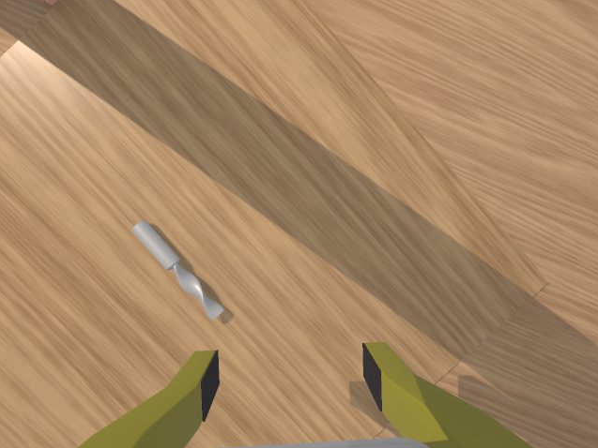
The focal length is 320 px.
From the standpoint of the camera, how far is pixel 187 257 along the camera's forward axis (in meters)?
0.21

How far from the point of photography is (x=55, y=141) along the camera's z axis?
8.19 inches

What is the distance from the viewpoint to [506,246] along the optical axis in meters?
0.22

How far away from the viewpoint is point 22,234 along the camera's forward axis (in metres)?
0.21

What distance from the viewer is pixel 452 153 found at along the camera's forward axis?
8.51 inches

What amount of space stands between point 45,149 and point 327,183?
0.18 m

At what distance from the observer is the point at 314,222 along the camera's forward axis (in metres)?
0.21

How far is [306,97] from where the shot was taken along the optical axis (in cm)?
21.0

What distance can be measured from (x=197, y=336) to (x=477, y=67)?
0.26 metres

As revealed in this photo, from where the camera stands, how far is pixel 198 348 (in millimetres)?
219

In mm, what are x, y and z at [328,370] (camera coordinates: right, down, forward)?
(20, 102, 222)

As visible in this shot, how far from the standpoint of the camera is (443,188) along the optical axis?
0.22 metres

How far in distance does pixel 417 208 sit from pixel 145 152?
0.18 metres

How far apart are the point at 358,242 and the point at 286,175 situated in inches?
2.59

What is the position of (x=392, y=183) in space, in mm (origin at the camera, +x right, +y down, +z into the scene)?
(63, -27, 215)

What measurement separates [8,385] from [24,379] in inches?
0.46

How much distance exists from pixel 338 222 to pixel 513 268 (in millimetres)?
126

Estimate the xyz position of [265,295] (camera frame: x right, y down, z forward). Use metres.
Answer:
(-0.023, 0.049, 0.217)
